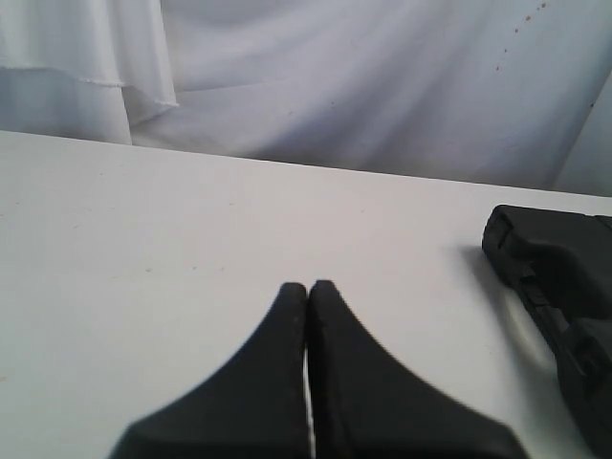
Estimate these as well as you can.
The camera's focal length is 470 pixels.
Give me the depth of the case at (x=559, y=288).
16.8 inches
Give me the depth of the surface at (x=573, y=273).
16.4 inches
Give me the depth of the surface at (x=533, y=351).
15.5 inches
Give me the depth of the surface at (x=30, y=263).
17.3 inches
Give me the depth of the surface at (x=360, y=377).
2.9 inches
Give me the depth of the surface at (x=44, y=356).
13.8 inches
